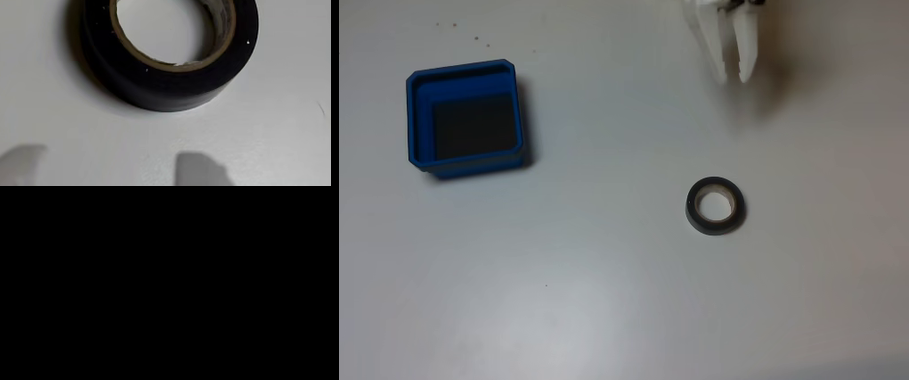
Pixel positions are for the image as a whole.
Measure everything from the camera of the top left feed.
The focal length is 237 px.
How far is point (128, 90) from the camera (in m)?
0.125
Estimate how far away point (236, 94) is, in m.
0.139
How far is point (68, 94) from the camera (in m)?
0.132
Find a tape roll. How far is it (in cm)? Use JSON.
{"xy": [164, 83], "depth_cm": 11.9}
